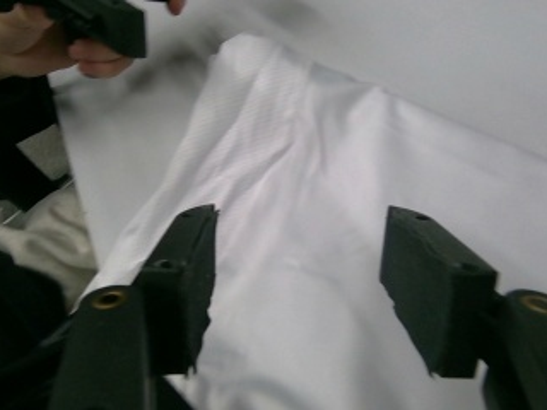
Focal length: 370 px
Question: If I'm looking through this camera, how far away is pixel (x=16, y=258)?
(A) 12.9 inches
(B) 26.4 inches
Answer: (A)

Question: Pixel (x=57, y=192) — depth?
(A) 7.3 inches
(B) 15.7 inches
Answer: (B)

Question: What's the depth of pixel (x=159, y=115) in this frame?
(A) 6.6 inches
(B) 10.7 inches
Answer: (B)

